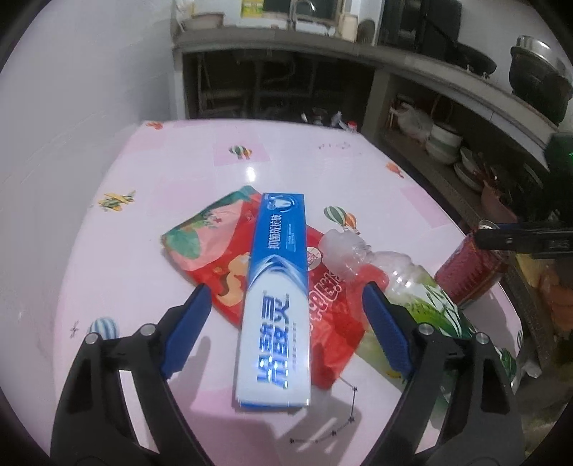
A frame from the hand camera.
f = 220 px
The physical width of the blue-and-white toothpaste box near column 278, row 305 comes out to 4.6 cm.
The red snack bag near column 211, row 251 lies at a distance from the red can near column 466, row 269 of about 25.6 cm.
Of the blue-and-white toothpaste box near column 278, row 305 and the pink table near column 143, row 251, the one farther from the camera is the pink table.
